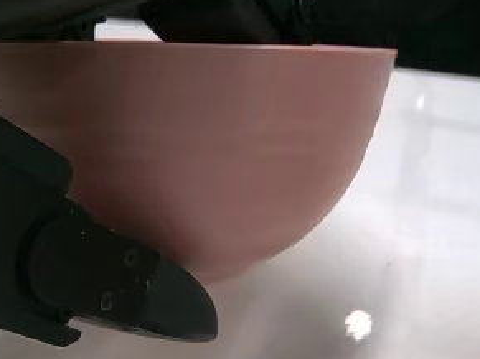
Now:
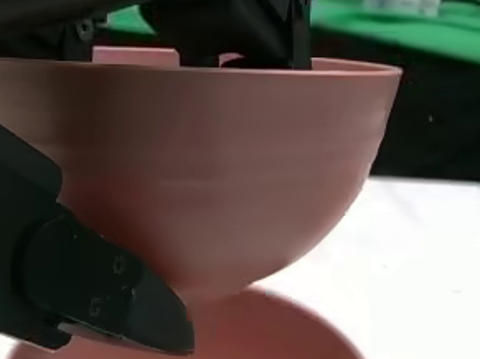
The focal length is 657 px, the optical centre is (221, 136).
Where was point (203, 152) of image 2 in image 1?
moved
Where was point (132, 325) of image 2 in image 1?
on the gripper
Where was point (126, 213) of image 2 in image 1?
moved
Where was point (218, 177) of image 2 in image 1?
moved
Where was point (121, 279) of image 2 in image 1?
on the gripper
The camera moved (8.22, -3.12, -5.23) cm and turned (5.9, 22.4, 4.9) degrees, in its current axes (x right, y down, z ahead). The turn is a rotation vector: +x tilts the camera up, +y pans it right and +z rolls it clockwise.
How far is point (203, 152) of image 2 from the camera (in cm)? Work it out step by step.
Match in image 1: it moved, so can't triangulate
Depth ≈ 11.6 cm
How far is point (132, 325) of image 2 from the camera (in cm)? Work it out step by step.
Match in image 1: it moves with the camera, so can't triangulate
Depth ≈ 11.5 cm
